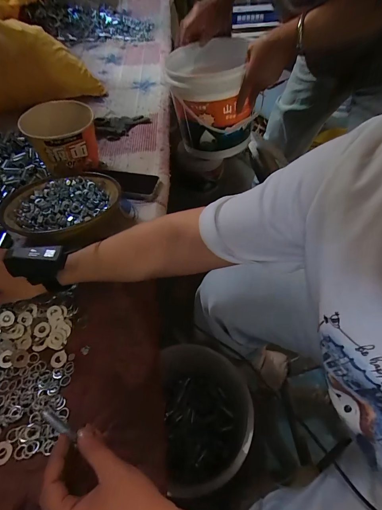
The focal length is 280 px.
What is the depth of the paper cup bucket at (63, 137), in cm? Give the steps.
Opposite edges: (18, 128), (95, 128)
True span ≈ 16.4 cm
Span in pixels = 95 - 18 = 77 px
Depth = focal length · true span / span in pixels = 280 · 16.4 / 77 = 59.6 cm
